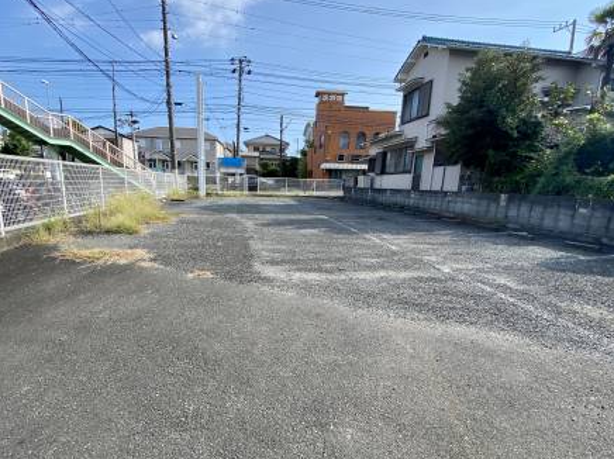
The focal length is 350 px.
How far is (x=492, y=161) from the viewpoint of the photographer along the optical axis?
10.5 m

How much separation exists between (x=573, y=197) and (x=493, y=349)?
704cm

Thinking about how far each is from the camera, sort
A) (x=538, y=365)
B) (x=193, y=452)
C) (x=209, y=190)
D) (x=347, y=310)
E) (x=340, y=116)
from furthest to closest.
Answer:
(x=340, y=116) > (x=209, y=190) > (x=347, y=310) > (x=538, y=365) > (x=193, y=452)

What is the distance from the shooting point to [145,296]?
11.3ft

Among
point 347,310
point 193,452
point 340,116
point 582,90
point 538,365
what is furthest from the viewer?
point 340,116

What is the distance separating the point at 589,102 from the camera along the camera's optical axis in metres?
15.3

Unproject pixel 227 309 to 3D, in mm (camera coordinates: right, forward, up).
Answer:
(-761, 3187, -759)

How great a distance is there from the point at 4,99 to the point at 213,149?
117 feet

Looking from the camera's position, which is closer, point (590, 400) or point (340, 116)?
point (590, 400)

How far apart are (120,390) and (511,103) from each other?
1164 centimetres

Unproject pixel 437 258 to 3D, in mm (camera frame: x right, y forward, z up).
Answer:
(2063, 5686, -487)

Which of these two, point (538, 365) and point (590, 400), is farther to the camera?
point (538, 365)

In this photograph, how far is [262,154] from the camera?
54.0 m

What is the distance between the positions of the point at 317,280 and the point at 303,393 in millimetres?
2294

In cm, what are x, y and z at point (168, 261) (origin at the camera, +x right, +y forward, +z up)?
(-202, 489, -47)

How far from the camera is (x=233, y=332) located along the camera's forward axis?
8.83ft

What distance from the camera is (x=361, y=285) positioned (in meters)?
4.09

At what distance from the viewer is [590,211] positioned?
7.52 m

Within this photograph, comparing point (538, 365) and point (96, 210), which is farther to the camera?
point (96, 210)

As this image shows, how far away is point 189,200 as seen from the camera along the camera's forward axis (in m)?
17.6

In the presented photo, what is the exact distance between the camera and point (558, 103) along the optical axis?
1155 cm

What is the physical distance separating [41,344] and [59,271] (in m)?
2.12

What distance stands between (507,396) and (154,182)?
16.4m
